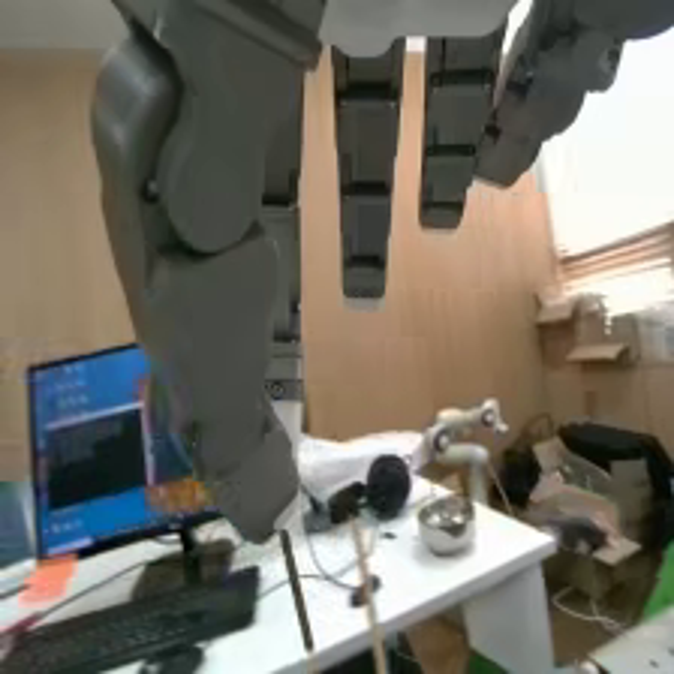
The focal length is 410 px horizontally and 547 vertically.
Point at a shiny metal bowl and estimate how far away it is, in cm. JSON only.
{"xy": [446, 525], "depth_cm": 75.4}
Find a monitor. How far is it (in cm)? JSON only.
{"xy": [106, 473], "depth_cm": 88.3}
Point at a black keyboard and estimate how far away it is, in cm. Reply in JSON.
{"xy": [151, 627], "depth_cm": 70.3}
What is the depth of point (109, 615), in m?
0.77
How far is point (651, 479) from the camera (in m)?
2.01
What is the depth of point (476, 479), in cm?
266.2
